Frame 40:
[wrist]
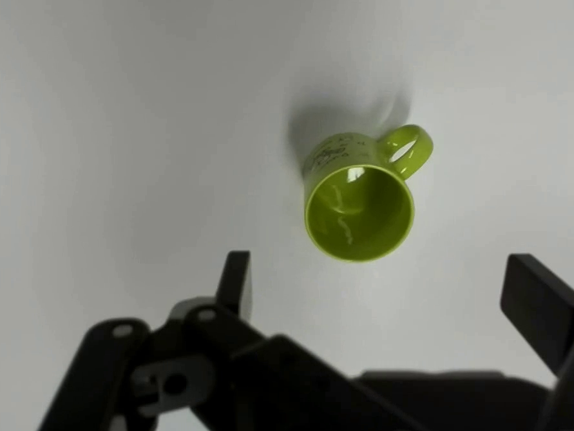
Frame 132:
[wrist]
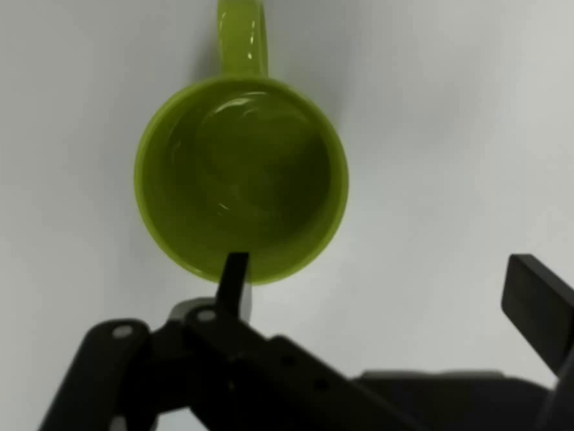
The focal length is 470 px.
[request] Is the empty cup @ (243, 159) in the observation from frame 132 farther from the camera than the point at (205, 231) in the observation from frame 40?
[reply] No.
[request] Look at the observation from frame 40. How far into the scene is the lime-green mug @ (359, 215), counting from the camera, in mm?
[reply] 444
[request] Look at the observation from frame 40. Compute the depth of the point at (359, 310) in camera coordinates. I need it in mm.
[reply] 515
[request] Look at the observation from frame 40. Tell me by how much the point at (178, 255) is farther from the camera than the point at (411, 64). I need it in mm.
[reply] 85
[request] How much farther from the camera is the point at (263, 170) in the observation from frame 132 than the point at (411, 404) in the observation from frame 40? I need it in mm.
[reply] 179
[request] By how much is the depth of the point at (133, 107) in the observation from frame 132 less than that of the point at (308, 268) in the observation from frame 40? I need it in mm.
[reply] 226
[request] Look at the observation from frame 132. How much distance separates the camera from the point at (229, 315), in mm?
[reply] 117
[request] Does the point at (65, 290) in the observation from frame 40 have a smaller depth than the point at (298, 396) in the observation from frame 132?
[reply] No.
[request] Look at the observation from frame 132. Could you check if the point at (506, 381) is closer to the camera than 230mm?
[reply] Yes.
